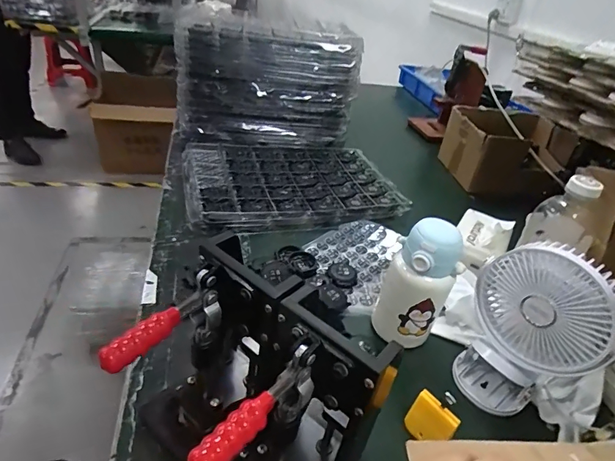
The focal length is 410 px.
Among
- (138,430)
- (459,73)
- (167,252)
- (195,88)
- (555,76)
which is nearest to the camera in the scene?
(138,430)

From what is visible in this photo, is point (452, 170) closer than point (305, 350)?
No

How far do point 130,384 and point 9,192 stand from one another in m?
2.253

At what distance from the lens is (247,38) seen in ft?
3.191

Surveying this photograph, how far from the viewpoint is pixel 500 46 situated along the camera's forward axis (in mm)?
1594

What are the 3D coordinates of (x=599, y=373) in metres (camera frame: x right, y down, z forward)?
(0.378, 0.185, 0.531)

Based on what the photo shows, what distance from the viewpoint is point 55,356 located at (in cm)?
138.7

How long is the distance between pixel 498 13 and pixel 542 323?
150.1 cm

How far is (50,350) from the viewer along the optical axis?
4.493 feet

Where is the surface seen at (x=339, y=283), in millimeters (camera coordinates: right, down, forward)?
(51, 84, 645)

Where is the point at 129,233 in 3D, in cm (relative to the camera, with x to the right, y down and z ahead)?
(-81.5, 1.3, 187.9)

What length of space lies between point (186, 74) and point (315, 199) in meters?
0.469

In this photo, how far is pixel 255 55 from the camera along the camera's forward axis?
0.967 meters

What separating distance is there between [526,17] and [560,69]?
93.1cm

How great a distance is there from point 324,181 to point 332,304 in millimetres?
381

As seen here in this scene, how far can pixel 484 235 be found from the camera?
2.364 ft

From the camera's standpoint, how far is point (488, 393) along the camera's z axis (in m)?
0.527

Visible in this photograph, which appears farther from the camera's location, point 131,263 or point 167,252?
point 131,263

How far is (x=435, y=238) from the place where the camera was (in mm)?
499

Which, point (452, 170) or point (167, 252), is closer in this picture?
point (167, 252)

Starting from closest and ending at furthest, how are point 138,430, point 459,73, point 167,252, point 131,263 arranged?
point 138,430, point 167,252, point 459,73, point 131,263

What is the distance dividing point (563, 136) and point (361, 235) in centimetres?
70.5

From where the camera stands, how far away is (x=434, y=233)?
501 mm
